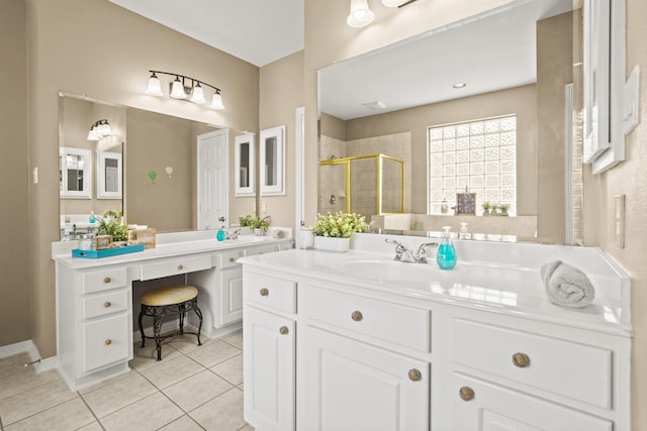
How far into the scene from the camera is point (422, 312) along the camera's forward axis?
103 centimetres

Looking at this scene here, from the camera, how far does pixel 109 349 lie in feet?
6.81

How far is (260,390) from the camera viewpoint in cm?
153

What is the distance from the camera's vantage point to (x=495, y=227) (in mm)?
1478

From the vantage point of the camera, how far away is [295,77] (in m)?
3.30

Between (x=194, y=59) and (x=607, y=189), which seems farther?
(x=194, y=59)

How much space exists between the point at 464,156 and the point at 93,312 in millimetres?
2453

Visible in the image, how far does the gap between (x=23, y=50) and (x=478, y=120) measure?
3.37 metres

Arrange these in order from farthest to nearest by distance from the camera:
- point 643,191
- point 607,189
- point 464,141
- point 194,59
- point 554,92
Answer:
point 194,59, point 464,141, point 554,92, point 607,189, point 643,191

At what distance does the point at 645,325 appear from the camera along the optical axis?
61 cm

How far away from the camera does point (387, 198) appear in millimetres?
1835

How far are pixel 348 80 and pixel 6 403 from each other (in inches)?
115

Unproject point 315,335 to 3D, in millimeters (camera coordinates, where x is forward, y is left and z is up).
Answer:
(1325, 33, -524)

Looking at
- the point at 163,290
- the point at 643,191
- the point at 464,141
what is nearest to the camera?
the point at 643,191

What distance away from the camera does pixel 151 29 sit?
2.73m

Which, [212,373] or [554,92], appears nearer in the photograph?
[554,92]

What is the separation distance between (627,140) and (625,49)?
8.5 inches

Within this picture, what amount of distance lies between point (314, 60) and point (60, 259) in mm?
2261

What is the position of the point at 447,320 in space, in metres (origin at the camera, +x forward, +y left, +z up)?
(0.99, -0.40, -0.34)

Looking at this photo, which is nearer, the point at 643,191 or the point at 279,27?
the point at 643,191

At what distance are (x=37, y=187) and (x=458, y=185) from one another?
9.30 ft

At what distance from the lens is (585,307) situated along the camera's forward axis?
0.84m

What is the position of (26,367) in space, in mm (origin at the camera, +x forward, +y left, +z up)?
(2250, 2192, -1128)
